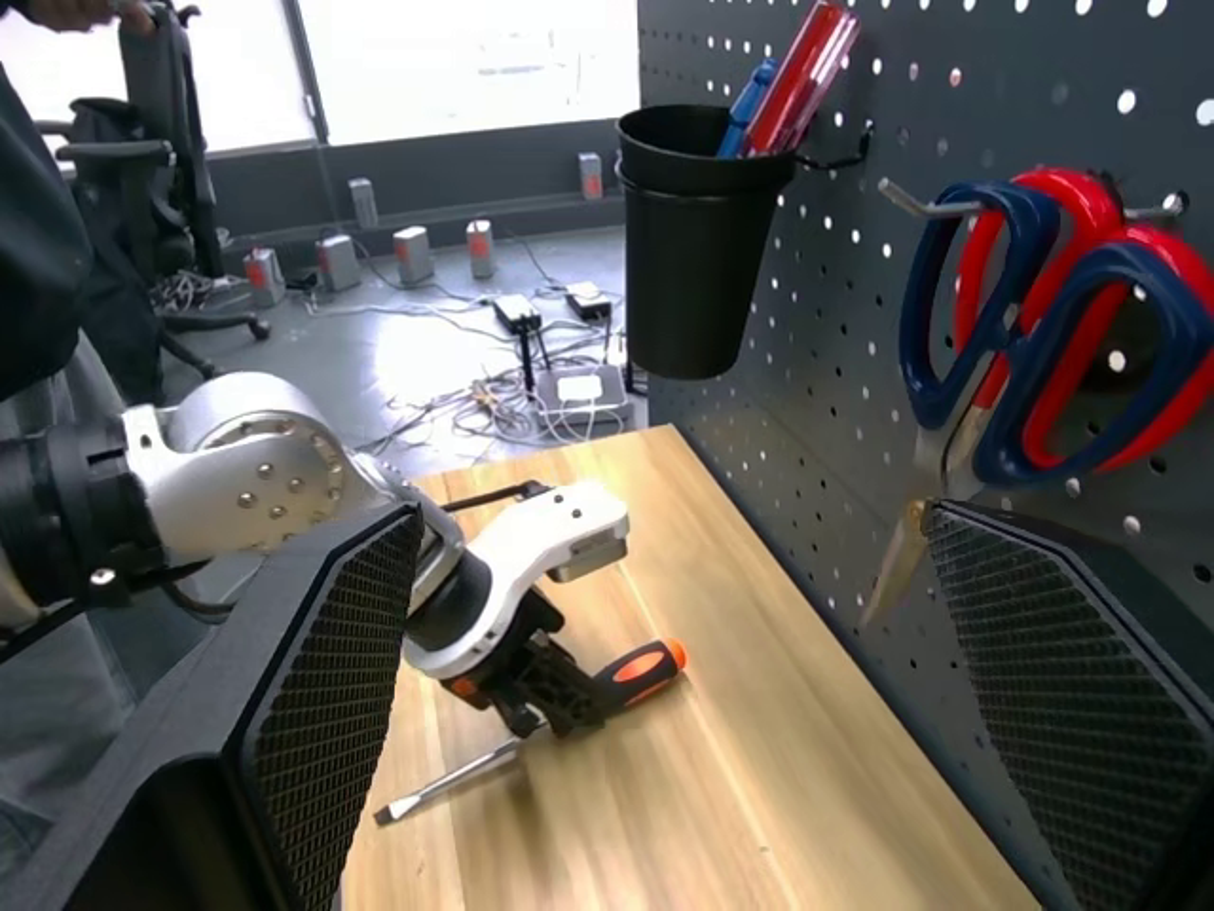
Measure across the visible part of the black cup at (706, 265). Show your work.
True span ≈ 13.9 cm
Edge pixels: (706, 107), (706, 376)
Span in pixels = 376 - 107 = 269 px
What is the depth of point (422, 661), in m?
0.341
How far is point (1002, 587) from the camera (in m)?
0.087
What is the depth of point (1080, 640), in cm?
7.3
